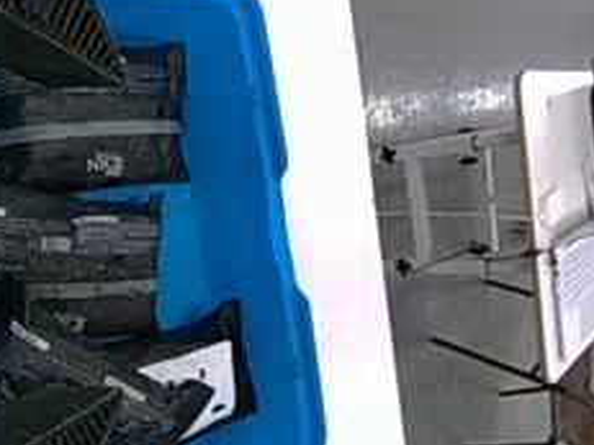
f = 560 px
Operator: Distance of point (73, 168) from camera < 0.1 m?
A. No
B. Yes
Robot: A
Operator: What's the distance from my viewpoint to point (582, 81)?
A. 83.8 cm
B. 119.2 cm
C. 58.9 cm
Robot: B
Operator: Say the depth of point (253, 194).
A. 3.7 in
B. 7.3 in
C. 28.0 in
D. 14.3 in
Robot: D
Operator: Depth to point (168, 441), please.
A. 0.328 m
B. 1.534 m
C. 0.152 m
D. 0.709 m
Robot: A
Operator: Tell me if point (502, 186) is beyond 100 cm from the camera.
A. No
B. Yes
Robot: B
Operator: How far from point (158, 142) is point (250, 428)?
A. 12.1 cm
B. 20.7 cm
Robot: B
